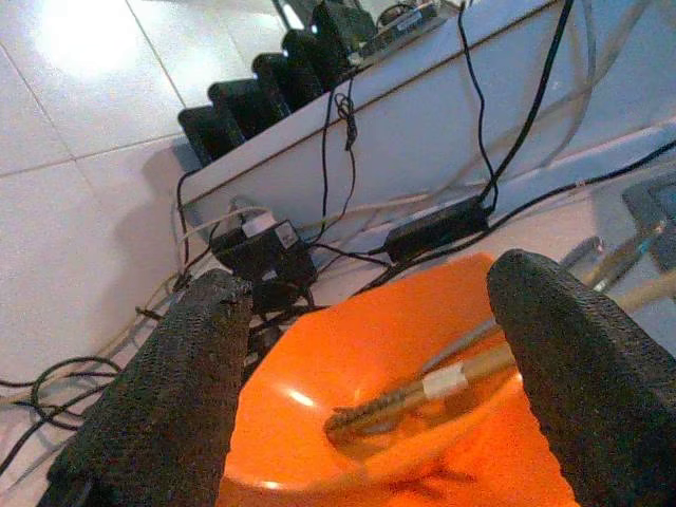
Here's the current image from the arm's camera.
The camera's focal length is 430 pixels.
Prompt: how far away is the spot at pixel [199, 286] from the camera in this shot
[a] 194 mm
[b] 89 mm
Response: b

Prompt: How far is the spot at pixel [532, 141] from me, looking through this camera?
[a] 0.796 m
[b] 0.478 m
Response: b

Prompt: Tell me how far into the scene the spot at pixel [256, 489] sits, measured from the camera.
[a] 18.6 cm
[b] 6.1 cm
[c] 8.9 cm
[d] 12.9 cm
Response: a

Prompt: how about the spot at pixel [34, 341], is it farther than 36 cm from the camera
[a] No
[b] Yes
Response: b

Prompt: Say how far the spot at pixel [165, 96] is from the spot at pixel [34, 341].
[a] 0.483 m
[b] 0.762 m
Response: a

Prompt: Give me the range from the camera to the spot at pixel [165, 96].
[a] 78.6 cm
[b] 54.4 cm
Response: a

